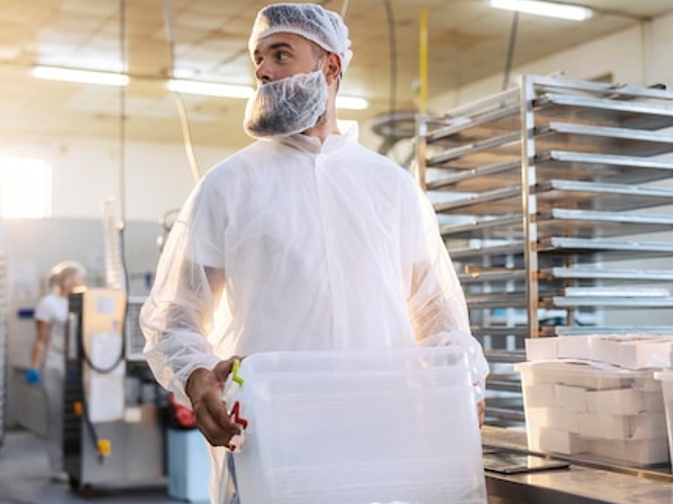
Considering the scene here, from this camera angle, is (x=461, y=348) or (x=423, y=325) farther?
(x=423, y=325)

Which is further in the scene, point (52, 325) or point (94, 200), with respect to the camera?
point (94, 200)

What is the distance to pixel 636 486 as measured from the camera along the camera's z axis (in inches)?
65.5

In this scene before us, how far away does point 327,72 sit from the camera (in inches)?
82.2

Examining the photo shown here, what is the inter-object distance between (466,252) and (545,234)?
223mm

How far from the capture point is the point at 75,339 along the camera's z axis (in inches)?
255

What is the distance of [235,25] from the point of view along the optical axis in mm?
8741

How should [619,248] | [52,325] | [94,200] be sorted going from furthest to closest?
1. [94,200]
2. [52,325]
3. [619,248]

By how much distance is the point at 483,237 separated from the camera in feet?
9.74

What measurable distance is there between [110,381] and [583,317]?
10.3 feet

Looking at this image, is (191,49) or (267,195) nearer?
(267,195)

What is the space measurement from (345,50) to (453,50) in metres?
7.78

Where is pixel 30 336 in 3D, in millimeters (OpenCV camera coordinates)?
(-3242, 893, 10532)

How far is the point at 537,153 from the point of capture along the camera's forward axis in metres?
2.48

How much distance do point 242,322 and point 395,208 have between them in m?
0.40

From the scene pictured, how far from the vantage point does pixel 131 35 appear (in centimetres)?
902

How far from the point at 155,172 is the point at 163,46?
4.78 metres

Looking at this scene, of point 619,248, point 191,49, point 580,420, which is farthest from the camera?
point 191,49

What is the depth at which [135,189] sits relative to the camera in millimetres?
13804

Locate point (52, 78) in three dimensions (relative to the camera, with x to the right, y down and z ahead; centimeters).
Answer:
(-300, -183, 1047)

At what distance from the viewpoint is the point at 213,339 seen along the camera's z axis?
201 centimetres

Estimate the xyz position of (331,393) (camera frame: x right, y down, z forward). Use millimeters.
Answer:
(-7, 220, 1549)

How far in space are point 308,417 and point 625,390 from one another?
2.11 ft
